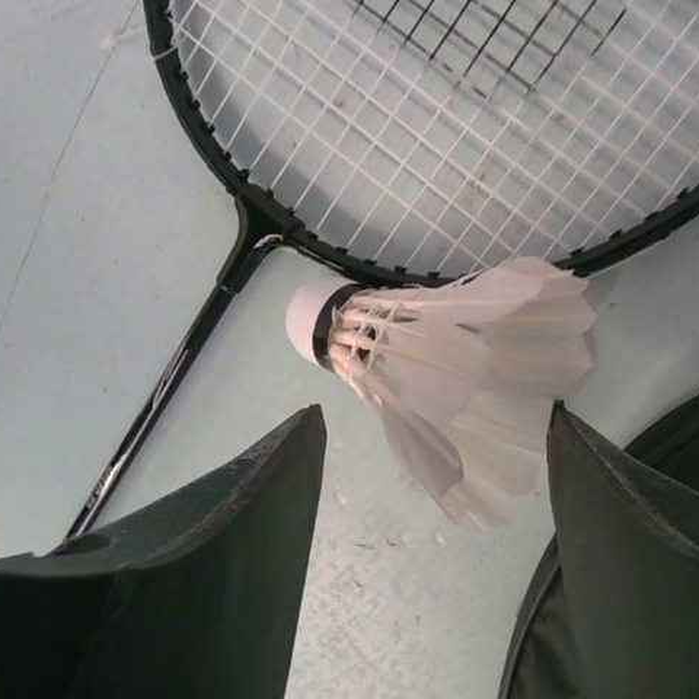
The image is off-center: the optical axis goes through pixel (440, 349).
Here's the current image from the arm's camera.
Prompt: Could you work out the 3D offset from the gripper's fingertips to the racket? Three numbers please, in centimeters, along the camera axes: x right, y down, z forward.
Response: (0.1, -7.6, 2.5)

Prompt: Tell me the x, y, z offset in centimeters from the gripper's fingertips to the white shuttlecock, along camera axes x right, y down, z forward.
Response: (0.6, -1.6, -1.5)

